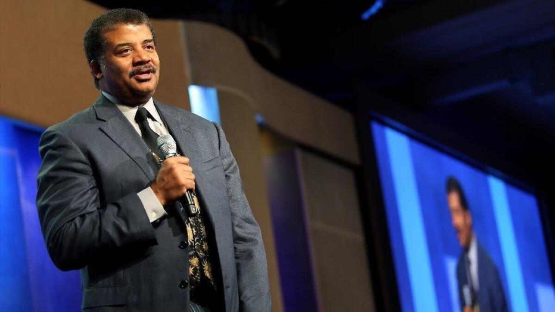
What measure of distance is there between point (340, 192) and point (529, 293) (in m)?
3.93

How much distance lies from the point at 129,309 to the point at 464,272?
9.74 m

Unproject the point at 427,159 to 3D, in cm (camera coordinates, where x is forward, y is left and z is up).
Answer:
(1318, -128, -3)

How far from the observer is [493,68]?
14.9 m

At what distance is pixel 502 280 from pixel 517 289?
0.78 meters

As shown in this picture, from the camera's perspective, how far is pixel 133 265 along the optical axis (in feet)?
11.1

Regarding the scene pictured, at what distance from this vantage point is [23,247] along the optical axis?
6605 millimetres

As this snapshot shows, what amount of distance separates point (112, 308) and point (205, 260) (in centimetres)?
32

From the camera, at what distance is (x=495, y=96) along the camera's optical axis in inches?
671

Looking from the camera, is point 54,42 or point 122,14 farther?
point 54,42

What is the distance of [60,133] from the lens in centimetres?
350

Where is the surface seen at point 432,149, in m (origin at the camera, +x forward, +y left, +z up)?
(13.59, -1.37, 0.06)

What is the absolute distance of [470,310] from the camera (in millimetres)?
12625

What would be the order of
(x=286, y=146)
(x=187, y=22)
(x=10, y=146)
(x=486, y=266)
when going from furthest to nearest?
(x=486, y=266), (x=286, y=146), (x=187, y=22), (x=10, y=146)

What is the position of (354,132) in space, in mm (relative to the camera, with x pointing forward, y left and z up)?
(13289, -668, 201)

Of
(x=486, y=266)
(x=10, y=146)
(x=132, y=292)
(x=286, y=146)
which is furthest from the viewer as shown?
(x=486, y=266)

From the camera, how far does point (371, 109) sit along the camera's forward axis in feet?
39.3

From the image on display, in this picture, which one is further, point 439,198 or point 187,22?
point 439,198

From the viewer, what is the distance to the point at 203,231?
360 centimetres

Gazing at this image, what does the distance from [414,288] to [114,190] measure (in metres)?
8.59

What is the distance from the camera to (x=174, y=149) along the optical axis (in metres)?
3.55

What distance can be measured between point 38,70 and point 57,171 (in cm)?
363

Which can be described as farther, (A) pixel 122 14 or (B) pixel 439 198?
(B) pixel 439 198
